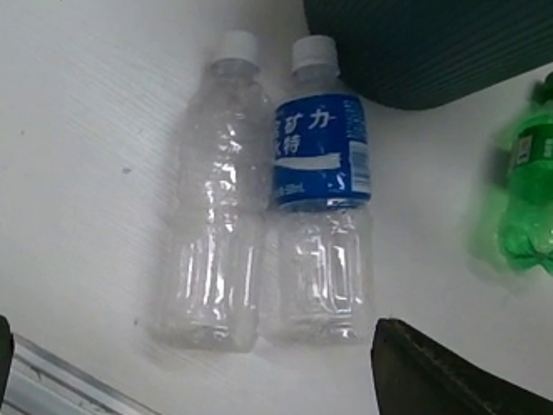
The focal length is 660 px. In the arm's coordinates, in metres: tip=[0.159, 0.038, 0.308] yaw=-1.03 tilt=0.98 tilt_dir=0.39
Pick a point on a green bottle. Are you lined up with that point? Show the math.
Green bottle: pixel (545, 230)
Where the gripper would land if it went straight down: (108, 316)
Error right in the image ≈ 0.296 m
Error up in the image ≈ 0.061 m
Image right, in the arm's axes = (cos(yaw), sin(yaw)) = (cos(-1.03), sin(-1.03)) = (0.515, -0.857)
Image up, in the arm's axes = (-sin(yaw), cos(yaw)) = (0.857, 0.515)
Move = error right * image right + error up * image up = 0.296 * (0.515, -0.857) + 0.061 * (0.857, 0.515) = (0.205, -0.222) m
Target = tip + move = (0.159, 0.038) + (0.205, -0.222) = (0.364, -0.184) m
Length of the move = sqrt(0.205^2 + (-0.222)^2) = 0.302 m
Lined up (within 0.02 m)? 0.302 >= 0.02, so no
